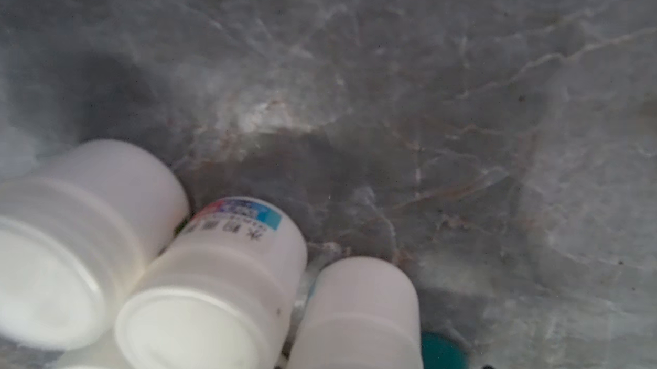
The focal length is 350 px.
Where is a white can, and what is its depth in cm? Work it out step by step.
Position in the image: (202, 321)
Edges: (157, 258), (285, 338)
Apparent size = √((285 − 157)² + (338 − 258)²) = 151 px
Real size ≈ 3.3 cm
Depth = focal length × real size ÷ apparent size = 350 × 3.3 ÷ 151 = 7.6 cm
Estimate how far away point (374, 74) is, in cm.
8.0
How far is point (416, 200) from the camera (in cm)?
9.4
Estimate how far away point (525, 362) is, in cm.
12.0
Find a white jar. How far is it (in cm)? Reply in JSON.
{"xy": [38, 258], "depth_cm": 6.8}
